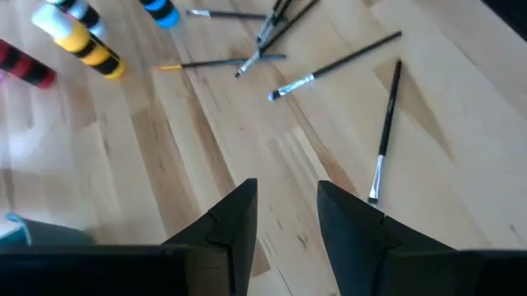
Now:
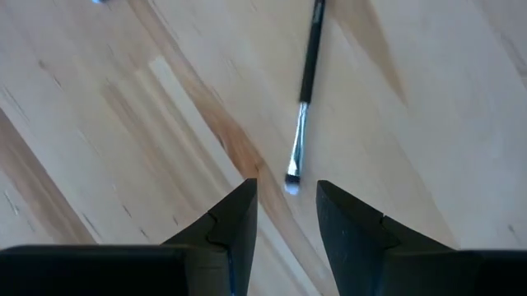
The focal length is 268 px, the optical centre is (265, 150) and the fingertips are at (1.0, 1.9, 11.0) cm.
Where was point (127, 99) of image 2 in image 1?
[279, 147]
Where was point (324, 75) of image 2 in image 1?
[394, 140]
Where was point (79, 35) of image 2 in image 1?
[261, 116]
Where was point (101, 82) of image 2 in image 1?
[268, 138]
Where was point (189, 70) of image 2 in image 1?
[314, 134]
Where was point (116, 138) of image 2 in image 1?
[271, 167]
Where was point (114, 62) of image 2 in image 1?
[275, 129]
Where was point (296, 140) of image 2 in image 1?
[375, 177]
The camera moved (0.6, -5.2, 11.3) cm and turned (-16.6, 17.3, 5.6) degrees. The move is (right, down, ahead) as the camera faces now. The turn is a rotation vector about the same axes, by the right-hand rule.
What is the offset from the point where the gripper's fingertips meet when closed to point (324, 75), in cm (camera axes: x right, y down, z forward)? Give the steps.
Same point in image 1: (394, 140)
Lens distortion: small, but the point shifts too little to triangulate reliably
Depth by eye ≈ 15.7 cm
Right of the camera = (x - centre x) · depth / focal length = (324 - 265) · 15.7 / 268 = 3.5 cm
Down from the camera = (y - centre y) · depth / focal length = (75 - 150) · 15.7 / 268 = -4.4 cm
Offset = (right, down, depth) - fingertips = (3.5, -4.4, 15.7) - (1.0, 1.9, 11.0) = (2.5, -6.3, 4.7) cm
Between the fingers? no
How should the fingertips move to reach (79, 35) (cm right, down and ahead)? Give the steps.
Same point in image 1: (261, 116)
Lens distortion: small
Corrected for the turn = (261, 116) rotated by (16.6, -17.3, -5.6) degrees = (164, 32)
Shift in x = 164 - 79 = 85 px
Pixels from centre = 164 - 265 = -101 px
Depth = (focal length · move right - pixels from centre · move ahead) / shift = (268 · 0.6 - (-101) · 11.3) / 85 = (160.8 - (-1141.3)) / 85 = 1302.1 / 85 = 15.3 cm
Right of the camera ≈ -10.8 cm
Down from the camera ≈ -6.7 cm
Offset = (right, down, depth) - fingertips = (-10.8, -6.7, 15.3) - (1.0, 1.9, 11.0) = (-11.8, -8.6, 4.3) cm
Between the fingers? no
